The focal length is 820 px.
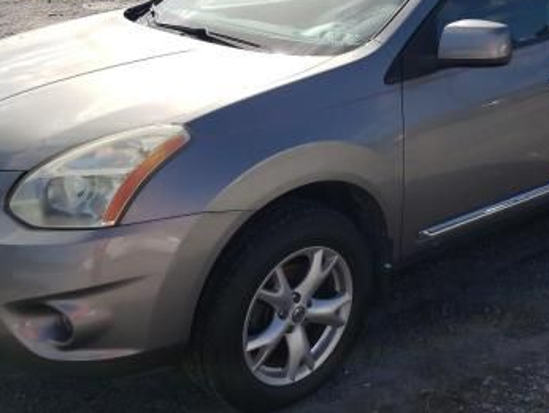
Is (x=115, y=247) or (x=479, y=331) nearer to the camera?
(x=115, y=247)

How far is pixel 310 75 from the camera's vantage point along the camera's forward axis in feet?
9.49

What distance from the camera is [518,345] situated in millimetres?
3507

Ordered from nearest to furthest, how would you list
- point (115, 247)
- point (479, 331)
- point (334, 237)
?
point (115, 247)
point (334, 237)
point (479, 331)

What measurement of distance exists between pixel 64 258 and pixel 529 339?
2085 mm

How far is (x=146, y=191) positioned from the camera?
2.52 m

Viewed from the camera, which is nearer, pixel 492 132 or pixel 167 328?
pixel 167 328

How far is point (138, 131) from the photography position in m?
2.60

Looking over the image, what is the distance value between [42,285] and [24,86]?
87 cm

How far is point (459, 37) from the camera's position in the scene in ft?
9.87

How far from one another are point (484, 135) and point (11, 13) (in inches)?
422

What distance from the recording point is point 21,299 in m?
2.53

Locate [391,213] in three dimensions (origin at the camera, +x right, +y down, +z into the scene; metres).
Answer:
(0.45, 0.03, 3.16)

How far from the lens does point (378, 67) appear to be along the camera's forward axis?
118 inches

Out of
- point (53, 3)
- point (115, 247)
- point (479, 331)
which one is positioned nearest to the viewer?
point (115, 247)

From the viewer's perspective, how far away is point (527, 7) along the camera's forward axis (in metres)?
3.59

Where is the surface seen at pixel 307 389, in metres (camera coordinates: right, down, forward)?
(0.12, 0.68, 3.11)

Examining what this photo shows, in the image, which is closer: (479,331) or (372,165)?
(372,165)

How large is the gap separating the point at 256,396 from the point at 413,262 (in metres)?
0.91

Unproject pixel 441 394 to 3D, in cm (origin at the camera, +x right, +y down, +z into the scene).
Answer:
(65, 73, 317)

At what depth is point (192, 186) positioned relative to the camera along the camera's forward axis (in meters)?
2.57

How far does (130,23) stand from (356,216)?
1510mm

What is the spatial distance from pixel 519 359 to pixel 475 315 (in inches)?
15.6
